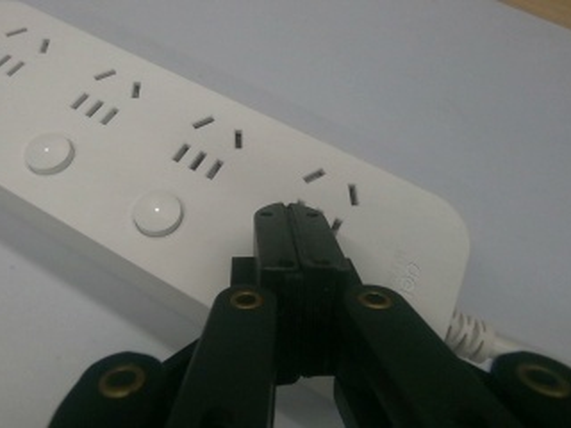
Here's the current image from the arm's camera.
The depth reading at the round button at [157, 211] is 11.5 cm.
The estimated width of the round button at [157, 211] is 1.5 cm.
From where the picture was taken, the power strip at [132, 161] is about 12.4 cm away.
